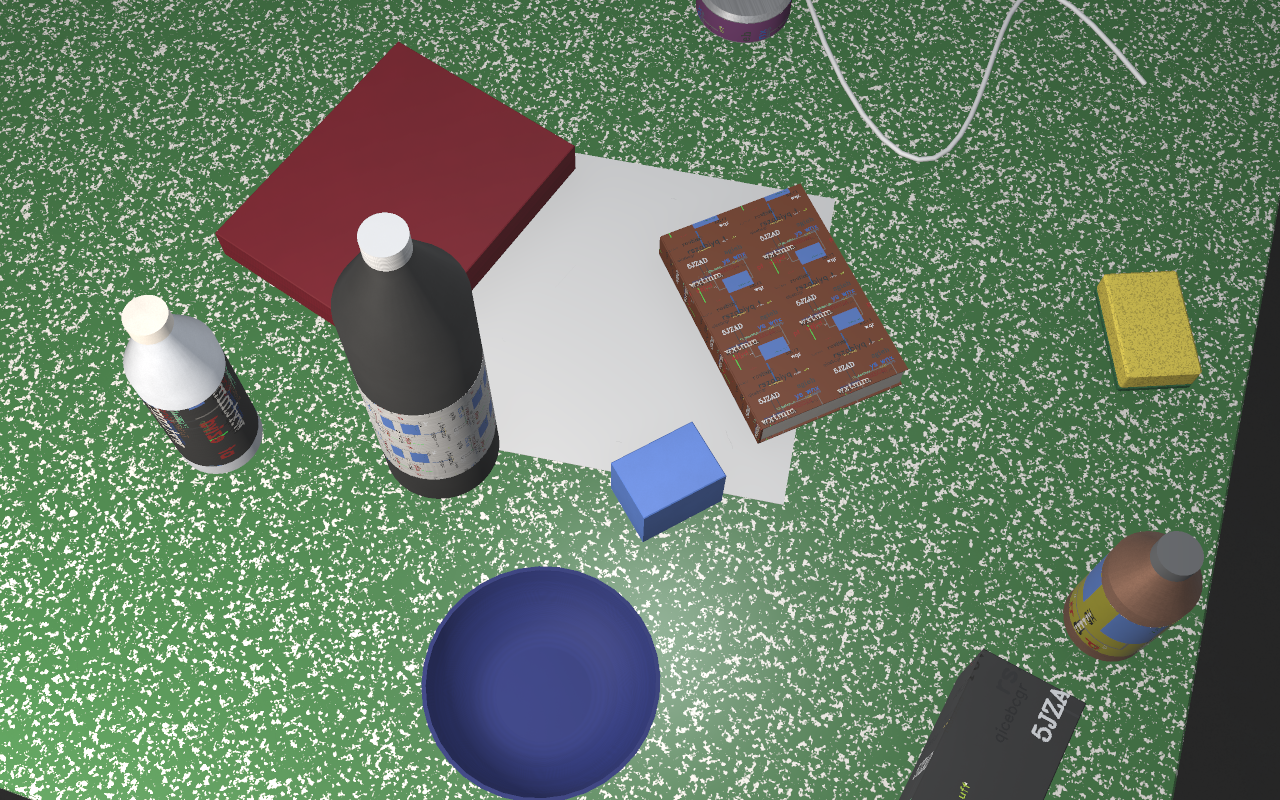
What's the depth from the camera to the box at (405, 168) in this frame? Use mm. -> 1170 mm
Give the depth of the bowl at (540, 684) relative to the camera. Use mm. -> 1026 mm
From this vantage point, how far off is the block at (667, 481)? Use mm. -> 1040 mm
